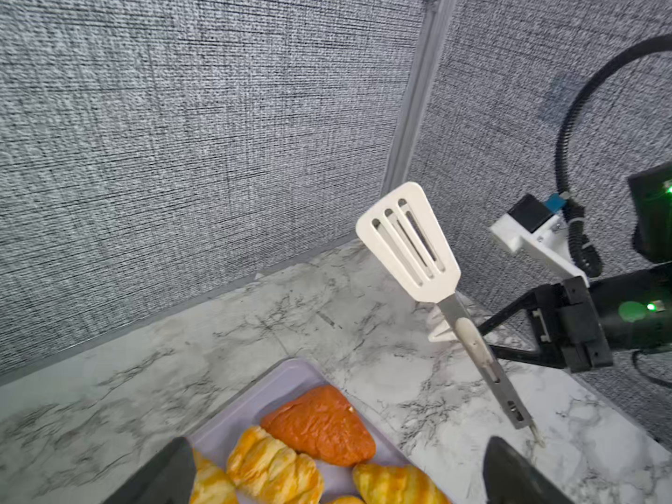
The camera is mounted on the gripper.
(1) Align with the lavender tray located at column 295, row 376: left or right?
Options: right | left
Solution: left
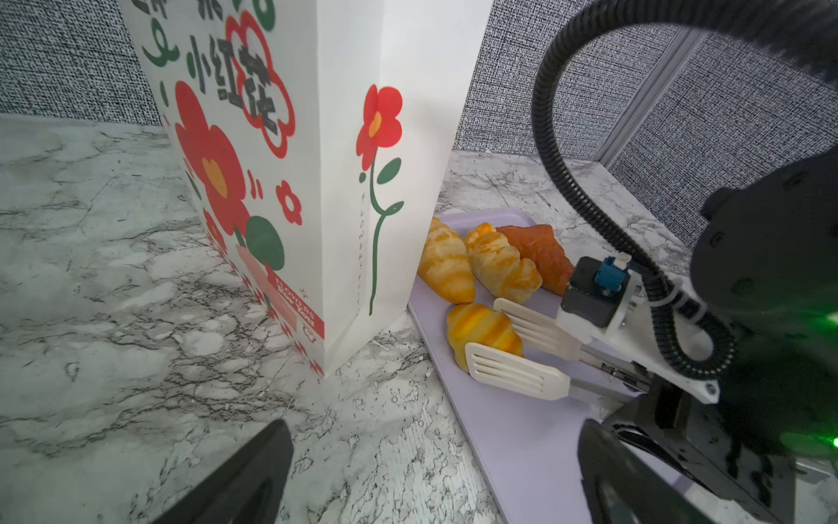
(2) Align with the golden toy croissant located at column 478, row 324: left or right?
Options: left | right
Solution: right
